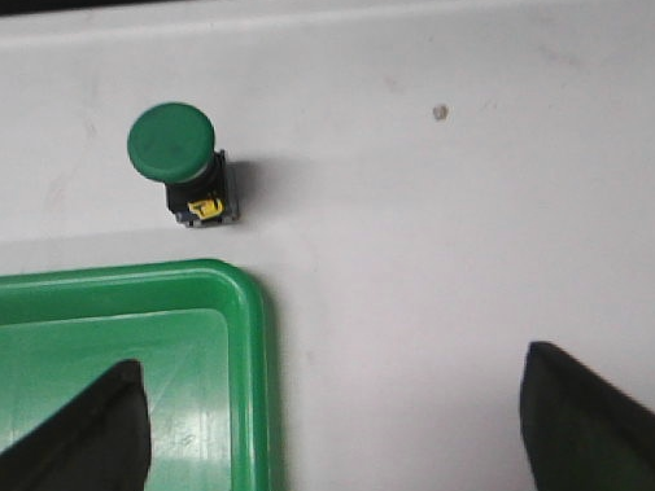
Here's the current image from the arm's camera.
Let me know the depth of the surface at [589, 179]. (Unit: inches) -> 13.6
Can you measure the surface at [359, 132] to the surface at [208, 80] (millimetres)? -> 96
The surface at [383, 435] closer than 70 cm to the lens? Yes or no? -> yes
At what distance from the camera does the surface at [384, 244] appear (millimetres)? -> 340
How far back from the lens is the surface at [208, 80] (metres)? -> 0.373
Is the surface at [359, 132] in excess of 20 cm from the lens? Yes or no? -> yes
